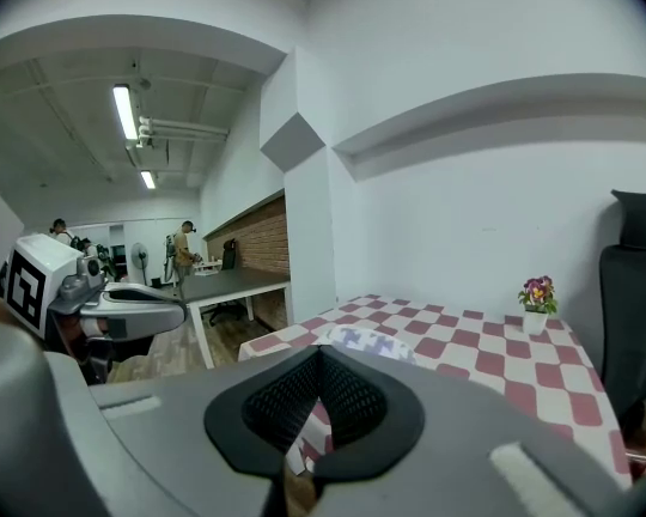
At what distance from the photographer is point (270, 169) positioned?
134.0 centimetres

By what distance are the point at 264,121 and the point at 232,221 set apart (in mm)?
1893

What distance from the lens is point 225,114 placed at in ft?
7.34

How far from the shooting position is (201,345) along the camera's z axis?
0.99 meters

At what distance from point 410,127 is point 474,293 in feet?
2.26

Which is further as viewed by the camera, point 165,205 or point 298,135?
point 165,205

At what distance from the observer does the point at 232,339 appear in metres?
1.86

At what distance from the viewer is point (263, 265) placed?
1.94 metres

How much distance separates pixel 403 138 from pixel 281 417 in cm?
92.5

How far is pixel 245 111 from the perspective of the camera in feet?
5.67

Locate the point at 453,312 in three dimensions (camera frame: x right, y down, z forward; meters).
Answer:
(0.454, 0.188, 0.533)

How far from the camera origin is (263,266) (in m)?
1.94

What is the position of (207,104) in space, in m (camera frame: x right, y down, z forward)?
(-1.736, -2.346, 1.934)

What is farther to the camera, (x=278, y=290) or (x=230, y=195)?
(x=230, y=195)

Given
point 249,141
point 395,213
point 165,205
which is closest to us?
point 395,213

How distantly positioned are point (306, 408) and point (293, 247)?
99.6 centimetres

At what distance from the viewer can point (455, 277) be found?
1.956ft
